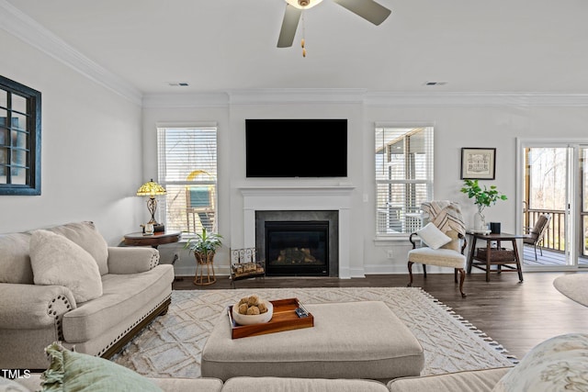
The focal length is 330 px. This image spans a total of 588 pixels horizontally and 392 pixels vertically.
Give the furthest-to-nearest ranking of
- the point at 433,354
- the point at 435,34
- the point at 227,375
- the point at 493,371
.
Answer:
the point at 435,34 → the point at 433,354 → the point at 227,375 → the point at 493,371

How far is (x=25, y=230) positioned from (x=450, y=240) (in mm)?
4538

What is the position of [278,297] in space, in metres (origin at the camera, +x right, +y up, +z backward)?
(-0.17, -1.17, -3.80)

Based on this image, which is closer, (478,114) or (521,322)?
(521,322)

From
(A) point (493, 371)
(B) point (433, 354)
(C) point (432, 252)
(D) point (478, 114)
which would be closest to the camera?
(A) point (493, 371)

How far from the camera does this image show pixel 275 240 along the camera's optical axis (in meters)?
4.79

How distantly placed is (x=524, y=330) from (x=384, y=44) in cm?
292

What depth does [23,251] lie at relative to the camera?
2.35m

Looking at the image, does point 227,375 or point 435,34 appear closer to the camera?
point 227,375

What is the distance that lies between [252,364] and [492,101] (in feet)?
16.5

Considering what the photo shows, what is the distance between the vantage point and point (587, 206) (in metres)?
5.03

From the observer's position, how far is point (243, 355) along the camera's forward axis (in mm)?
1698

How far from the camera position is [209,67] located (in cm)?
383

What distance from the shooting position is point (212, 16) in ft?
8.86

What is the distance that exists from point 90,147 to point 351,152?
326 cm

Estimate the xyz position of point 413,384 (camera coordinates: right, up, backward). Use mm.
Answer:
(455, -715, -1264)

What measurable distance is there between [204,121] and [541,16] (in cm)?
402

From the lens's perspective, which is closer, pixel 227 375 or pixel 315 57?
pixel 227 375

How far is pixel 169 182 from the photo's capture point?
195 inches

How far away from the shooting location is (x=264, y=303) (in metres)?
2.07

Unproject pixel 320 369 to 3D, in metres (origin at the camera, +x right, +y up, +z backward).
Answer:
(0.13, -0.89, -1.70)

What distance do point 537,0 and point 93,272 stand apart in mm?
3872

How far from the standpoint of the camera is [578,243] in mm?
5000
